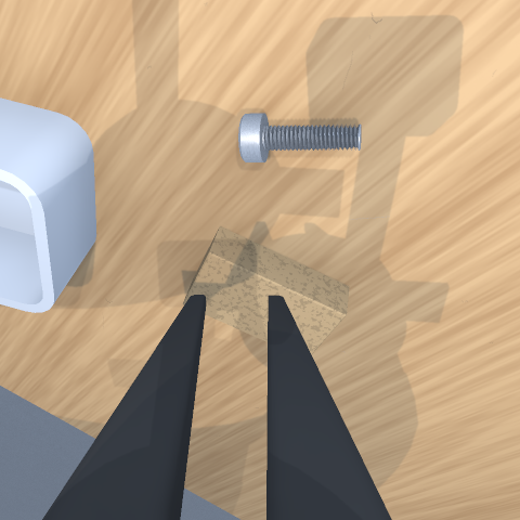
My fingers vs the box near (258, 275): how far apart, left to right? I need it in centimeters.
0.6cm right
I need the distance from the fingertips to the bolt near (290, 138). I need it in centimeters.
11.1cm
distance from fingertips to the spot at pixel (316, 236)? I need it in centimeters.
14.6cm
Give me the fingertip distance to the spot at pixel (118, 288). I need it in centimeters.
21.8cm
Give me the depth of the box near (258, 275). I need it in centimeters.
29.6cm
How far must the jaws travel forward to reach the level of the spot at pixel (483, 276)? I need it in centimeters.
11.0cm
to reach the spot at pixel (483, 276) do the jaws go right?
yes
